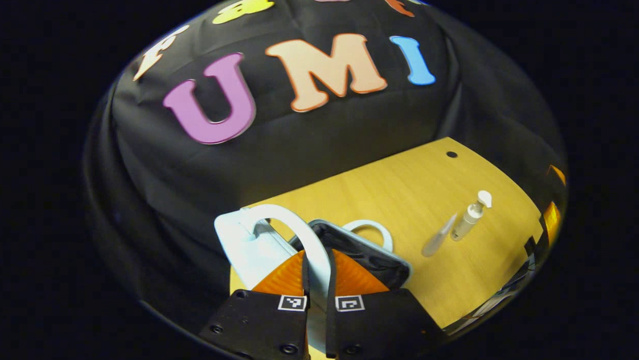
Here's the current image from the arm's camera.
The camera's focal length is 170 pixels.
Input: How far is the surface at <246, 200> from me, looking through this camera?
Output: 82.8 cm.
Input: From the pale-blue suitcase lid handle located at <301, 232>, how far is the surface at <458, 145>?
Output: 97.2 cm.
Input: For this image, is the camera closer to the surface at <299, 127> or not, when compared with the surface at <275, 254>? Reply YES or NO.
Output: NO.
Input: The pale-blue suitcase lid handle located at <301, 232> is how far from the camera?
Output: 14.2 cm.
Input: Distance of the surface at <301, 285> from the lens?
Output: 8.2 cm.
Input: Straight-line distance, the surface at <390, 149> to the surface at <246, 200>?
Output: 81.3 cm.
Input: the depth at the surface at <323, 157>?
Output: 74.7 cm.
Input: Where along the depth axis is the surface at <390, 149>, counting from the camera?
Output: 75.1 cm.
